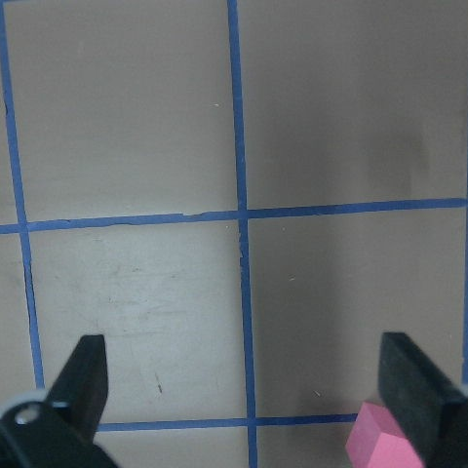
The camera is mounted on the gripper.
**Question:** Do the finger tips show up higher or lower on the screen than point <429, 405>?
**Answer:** higher

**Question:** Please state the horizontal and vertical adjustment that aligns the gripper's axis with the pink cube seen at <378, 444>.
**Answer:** right: 14.9 cm, then down: 22.6 cm

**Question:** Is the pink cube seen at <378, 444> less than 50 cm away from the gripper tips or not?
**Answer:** yes

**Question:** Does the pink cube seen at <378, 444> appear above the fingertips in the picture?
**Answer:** no

